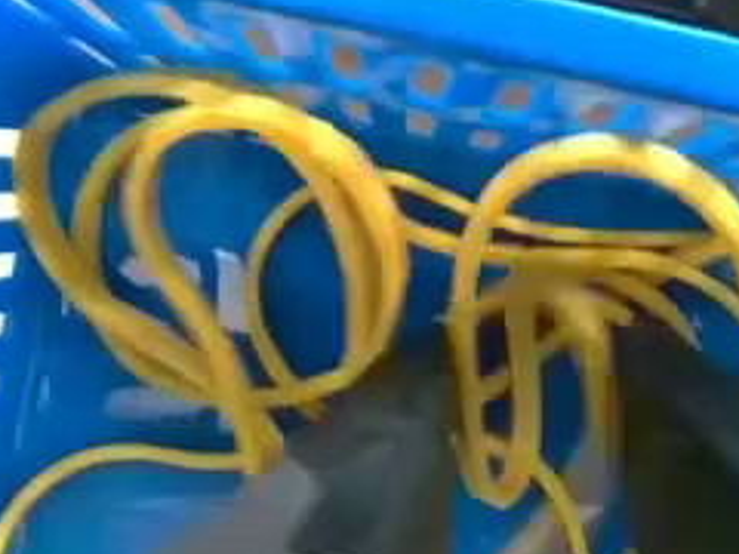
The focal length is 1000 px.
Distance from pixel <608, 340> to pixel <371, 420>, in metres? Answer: 0.041
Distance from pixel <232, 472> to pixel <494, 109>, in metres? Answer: 0.062
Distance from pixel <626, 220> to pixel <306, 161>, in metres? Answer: 0.039
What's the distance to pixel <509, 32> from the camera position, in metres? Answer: 0.065
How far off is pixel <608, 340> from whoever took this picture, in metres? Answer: 0.109
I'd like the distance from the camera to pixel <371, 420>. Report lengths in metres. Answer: 0.078
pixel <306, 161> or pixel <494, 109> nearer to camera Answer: pixel <494, 109>
